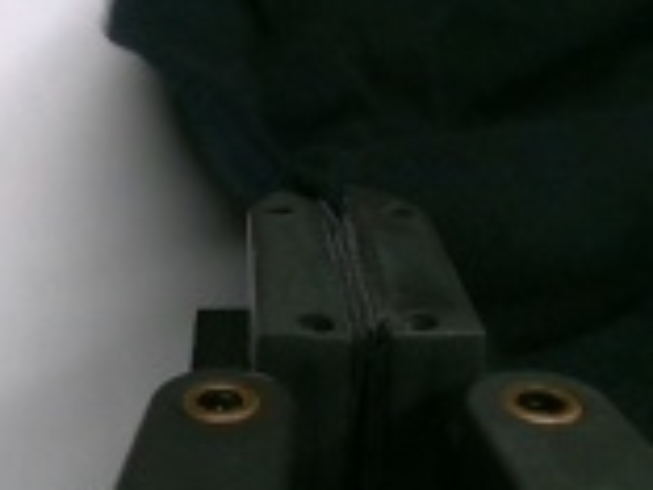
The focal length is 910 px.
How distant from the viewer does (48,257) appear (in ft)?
0.73

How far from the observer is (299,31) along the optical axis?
299mm

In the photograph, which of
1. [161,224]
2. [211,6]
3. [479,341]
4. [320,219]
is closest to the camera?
[479,341]

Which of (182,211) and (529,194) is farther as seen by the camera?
(182,211)

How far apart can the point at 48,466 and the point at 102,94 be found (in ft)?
0.38

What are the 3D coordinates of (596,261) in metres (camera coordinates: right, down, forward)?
(0.063, 0.004, 0.218)

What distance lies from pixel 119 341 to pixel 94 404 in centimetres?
1.8

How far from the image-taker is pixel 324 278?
0.10 meters

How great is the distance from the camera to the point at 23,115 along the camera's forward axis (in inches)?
9.70

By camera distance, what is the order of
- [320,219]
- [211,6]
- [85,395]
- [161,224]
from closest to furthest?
[320,219] → [85,395] → [161,224] → [211,6]

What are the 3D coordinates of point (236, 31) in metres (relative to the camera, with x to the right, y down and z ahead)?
(-0.029, -0.069, 0.292)

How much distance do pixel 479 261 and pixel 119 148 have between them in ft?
0.36

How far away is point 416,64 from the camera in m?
0.30

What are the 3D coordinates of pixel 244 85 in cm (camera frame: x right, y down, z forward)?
(-2.5, -4.8, 27.5)

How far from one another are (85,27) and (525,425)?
0.23m

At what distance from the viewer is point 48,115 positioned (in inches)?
9.83

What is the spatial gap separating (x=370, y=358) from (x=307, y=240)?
2.4cm

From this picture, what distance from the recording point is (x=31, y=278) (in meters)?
0.22

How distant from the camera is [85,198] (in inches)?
9.36

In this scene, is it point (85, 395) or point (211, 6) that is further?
point (211, 6)

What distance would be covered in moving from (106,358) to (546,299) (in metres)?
0.10

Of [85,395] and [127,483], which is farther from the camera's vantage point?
[85,395]

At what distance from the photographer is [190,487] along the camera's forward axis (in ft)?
0.21
